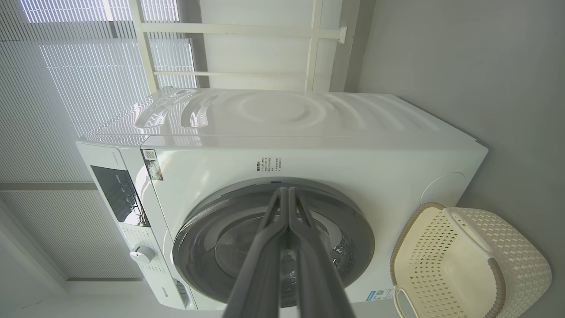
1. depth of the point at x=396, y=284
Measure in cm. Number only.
57.9
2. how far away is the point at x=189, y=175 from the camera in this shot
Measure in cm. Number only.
42.1
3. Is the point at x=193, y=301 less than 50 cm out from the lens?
No.
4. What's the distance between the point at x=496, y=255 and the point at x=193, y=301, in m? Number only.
0.762
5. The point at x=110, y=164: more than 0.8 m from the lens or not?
No.
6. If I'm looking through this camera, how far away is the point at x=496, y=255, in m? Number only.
0.321
